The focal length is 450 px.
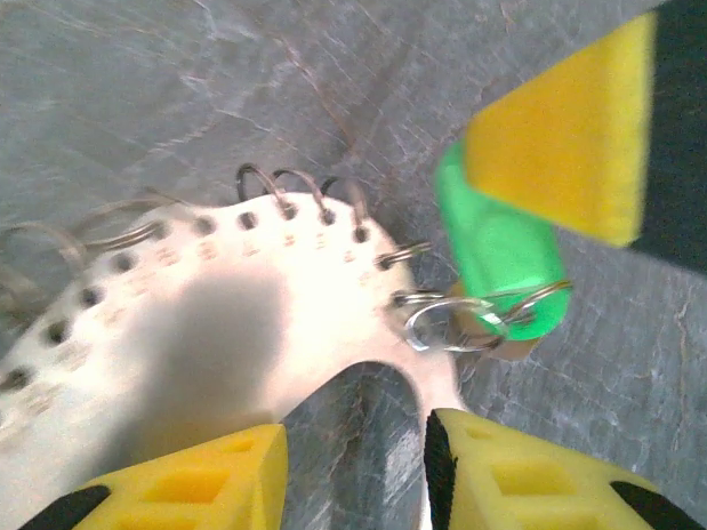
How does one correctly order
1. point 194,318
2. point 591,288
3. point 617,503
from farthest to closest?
point 591,288 > point 194,318 > point 617,503

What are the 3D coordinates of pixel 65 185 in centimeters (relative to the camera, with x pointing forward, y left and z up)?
(10.6, 6.9, 1.9)

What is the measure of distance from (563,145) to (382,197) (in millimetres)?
75

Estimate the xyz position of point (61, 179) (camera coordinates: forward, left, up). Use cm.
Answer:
(10.6, 7.0, 2.0)

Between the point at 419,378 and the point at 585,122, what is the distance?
7.8 cm

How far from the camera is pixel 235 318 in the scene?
0.340ft

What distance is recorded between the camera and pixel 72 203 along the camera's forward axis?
10.6 cm

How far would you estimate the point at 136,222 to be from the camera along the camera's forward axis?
0.110m

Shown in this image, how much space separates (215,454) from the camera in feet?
0.244

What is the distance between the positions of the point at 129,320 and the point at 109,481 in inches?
1.37

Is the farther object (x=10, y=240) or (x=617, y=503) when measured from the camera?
(x=10, y=240)

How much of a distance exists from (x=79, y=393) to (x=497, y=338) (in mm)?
90

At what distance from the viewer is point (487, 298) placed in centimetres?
10.4

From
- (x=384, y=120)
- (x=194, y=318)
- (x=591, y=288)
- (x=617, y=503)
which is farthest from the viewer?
(x=591, y=288)

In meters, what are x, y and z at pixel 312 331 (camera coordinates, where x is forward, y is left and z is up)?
(0.113, 0.010, -0.017)

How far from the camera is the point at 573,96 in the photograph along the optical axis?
74mm

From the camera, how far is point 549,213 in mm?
81

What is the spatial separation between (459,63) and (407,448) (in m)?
0.143

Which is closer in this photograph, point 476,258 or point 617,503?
point 617,503

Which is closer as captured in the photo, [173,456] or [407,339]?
[173,456]

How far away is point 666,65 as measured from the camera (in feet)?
0.214

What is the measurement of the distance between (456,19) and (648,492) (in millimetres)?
176

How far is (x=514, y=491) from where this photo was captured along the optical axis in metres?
0.073
